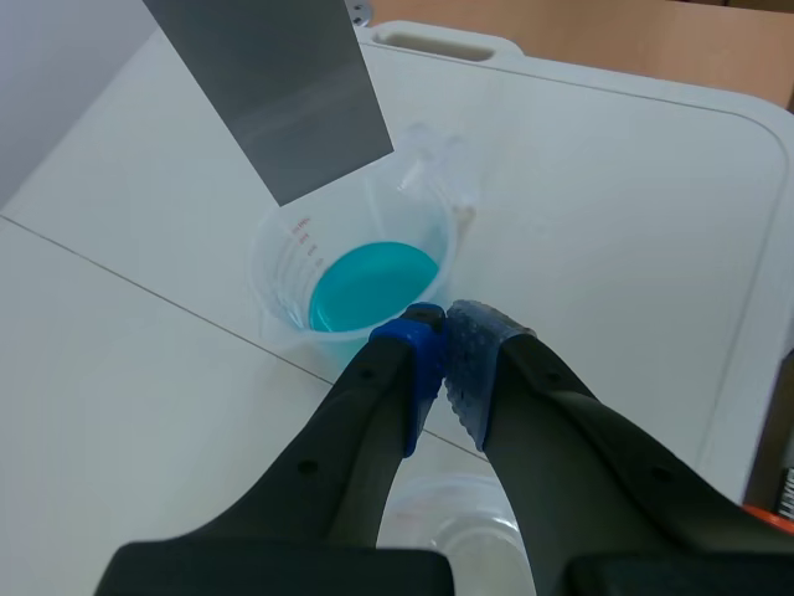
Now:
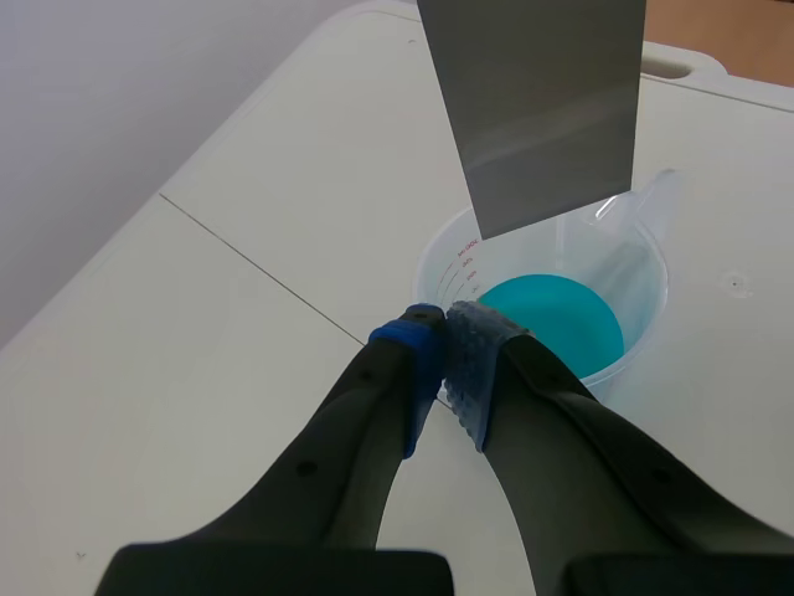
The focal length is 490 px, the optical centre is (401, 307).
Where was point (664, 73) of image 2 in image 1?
[469, 56]
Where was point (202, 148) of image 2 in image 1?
[43, 166]
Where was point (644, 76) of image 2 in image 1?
[450, 59]
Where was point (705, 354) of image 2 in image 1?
[519, 290]
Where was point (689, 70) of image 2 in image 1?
[490, 52]
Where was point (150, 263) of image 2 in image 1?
[0, 290]
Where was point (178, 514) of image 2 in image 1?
[63, 530]
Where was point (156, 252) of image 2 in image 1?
[5, 278]
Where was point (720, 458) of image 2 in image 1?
hidden
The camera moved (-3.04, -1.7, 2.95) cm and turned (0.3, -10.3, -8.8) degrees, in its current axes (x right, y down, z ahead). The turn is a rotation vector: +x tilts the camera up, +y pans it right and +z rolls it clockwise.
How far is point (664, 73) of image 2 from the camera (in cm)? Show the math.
Same point in image 1: (469, 56)
Lens distortion: small
With the camera's turn undone = (469, 56) rotated by (-0.3, 10.3, 8.8) degrees = (602, 68)
Parallax in x = 602 - 664 = -62 px
Pixels from centre = 602 - 401 = 201 px
Depth = (focal length * move right - pixels from centre * move ahead) / parallax = (490 * (-3.04) - 201 * 2.95) / (-62) = (-1489.6 - 592.95) / (-62) = -2082.55 / (-62) = 33.6 cm
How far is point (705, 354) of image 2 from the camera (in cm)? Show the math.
Same point in image 1: (519, 290)
Lens distortion: small
With the camera's turn undone = (519, 290) rotated by (-0.3, 10.3, 8.8) degrees = (618, 318)
Parallax in x = 618 - 705 = -87 px
Pixels from centre = 618 - 401 = 217 px
Depth = (focal length * move right - pixels from centre * move ahead) / parallax = (490 * (-3.04) - 217 * 2.95) / (-87) = (-1489.6 - 640.15) / (-87) = -2129.75 / (-87) = 24.5 cm
